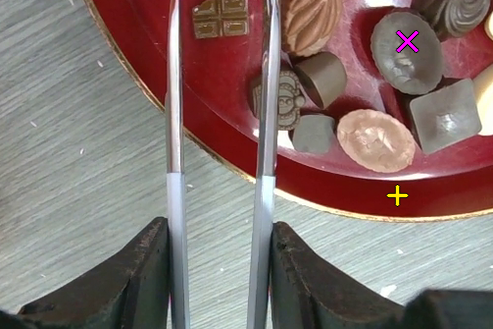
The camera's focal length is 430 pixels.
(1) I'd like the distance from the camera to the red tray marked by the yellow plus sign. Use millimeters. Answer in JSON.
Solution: {"result_mm": 201}
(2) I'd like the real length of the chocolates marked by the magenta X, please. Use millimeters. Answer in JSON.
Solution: {"result_mm": 37}
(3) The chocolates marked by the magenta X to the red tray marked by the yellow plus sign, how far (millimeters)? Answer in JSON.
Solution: {"result_mm": 72}
